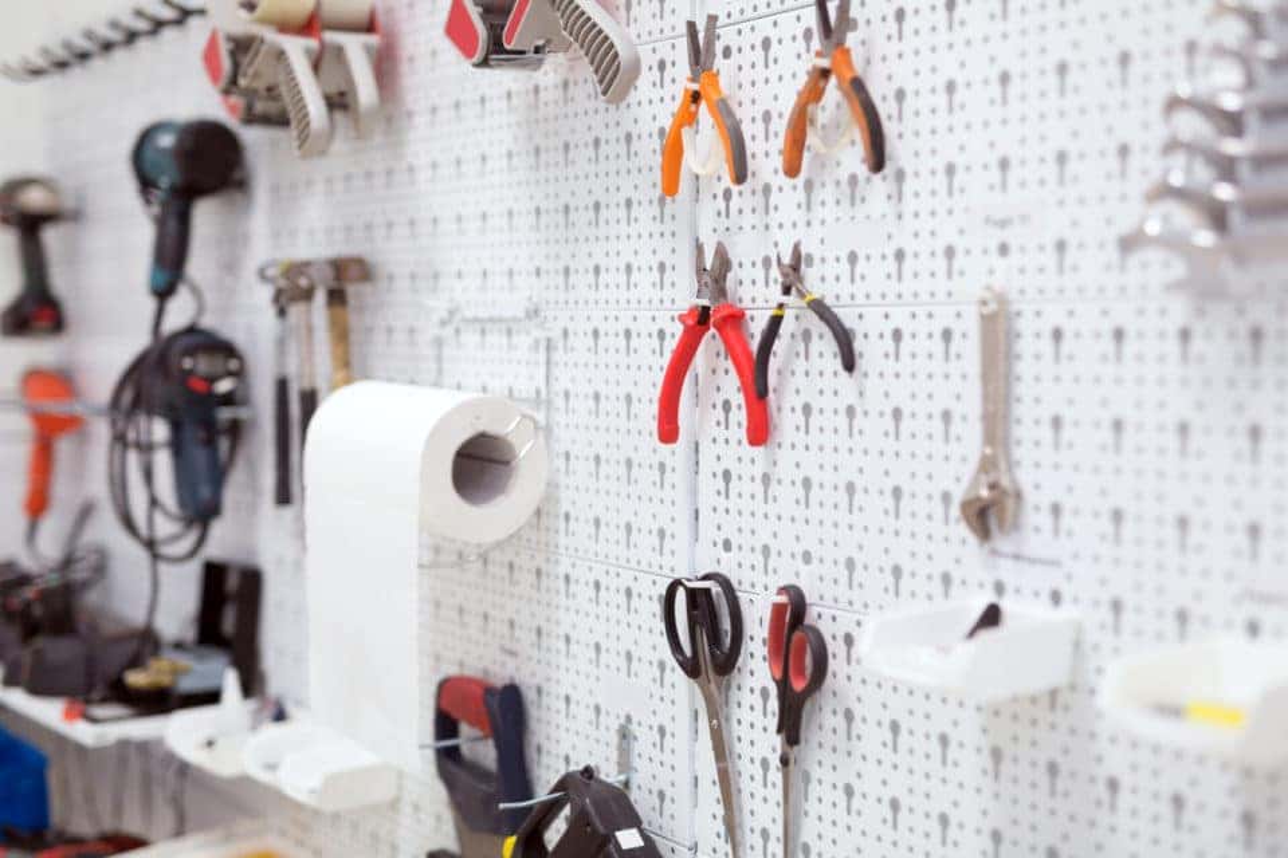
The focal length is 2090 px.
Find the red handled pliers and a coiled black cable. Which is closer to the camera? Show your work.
Red handled pliers: pixel (692, 338), depth ~ 185.6 cm
Coiled black cable: pixel (140, 465), depth ~ 287.6 cm
Depths: 185.6 < 287.6
Closer: red handled pliers
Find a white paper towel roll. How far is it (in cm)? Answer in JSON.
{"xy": [380, 538], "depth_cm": 203.0}
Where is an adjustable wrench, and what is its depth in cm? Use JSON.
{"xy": [996, 426], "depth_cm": 165.1}
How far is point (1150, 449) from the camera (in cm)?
157.3
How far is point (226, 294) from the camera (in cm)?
265.9
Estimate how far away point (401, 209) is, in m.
2.297
